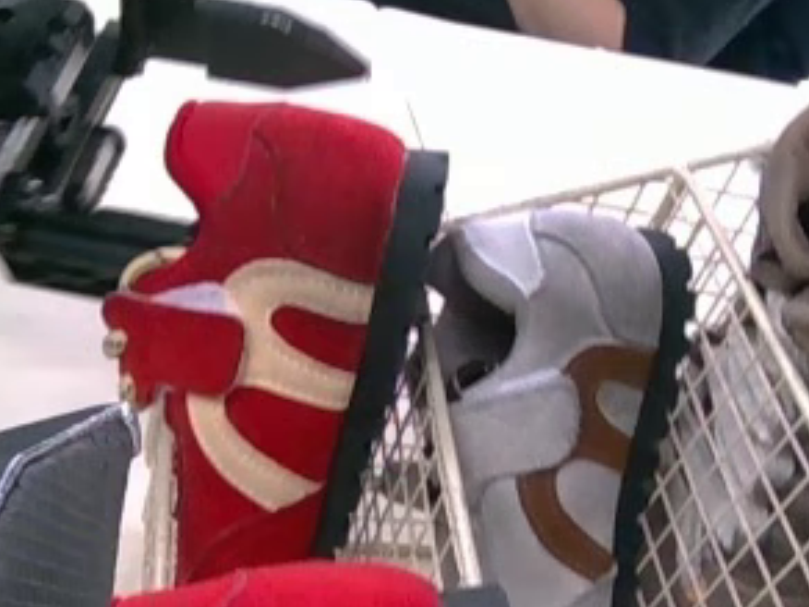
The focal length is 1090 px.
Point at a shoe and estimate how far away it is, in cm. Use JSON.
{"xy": [264, 331], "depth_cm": 26.4}
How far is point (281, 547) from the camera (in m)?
0.27
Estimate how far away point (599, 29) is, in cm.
93.8
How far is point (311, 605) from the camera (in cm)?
17.1
